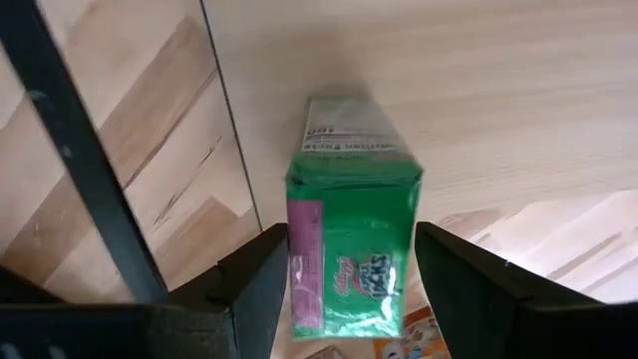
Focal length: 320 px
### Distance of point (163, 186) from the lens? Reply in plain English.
Point (163, 186) appears at a camera distance of 278 millimeters.

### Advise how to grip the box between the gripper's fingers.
Hold it gently by its two sides so that the cardboard doesn't get crushed.

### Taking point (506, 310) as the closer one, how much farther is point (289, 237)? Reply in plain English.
Relative to the camera, point (289, 237) is deeper than point (506, 310) by 42 millimeters.

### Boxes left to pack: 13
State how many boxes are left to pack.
There are 13 boxes left to pack.

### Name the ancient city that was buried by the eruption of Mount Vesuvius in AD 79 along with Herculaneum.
The city was Pompeii.

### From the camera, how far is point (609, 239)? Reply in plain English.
In camera coordinates, point (609, 239) has a depth of 317 millimeters.

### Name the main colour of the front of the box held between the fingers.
Green

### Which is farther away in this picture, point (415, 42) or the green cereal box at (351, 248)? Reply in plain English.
Ranking point (415, 42) and the green cereal box at (351, 248) by depth, the farther comes out as point (415, 42).

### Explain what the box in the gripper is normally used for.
It is normally used for packaging and storing a product such as food.

